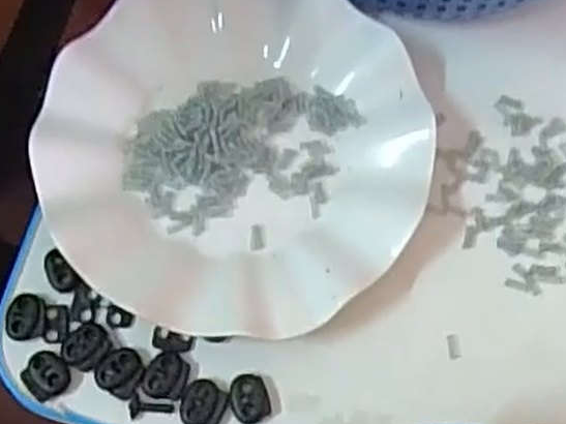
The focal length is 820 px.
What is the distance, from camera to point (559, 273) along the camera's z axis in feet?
1.26

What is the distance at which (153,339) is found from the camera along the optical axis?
37.2 centimetres

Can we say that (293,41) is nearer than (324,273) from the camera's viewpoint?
No

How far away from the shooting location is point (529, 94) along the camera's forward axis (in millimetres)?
414

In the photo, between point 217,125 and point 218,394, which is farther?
point 217,125

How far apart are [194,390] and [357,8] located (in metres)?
0.20

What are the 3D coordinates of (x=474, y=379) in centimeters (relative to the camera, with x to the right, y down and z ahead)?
(8.5, 7.4, 36.8)

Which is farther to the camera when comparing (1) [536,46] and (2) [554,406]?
(1) [536,46]

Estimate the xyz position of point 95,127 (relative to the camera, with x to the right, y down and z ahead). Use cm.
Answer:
(-9.1, -4.1, 39.7)

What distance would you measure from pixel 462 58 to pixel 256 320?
0.18 meters

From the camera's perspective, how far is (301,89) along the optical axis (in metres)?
0.41

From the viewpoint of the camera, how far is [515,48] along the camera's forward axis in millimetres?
423

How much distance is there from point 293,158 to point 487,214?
3.80 inches

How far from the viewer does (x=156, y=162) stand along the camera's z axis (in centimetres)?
39.5

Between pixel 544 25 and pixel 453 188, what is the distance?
0.10 m

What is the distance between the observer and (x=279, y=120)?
403mm

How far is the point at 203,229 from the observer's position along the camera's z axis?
1.272ft

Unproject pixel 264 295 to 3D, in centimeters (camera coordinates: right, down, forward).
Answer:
(-0.8, 3.7, 36.2)

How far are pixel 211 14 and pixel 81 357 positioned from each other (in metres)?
0.18

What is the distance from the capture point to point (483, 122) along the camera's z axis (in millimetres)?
410

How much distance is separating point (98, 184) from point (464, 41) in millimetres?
199
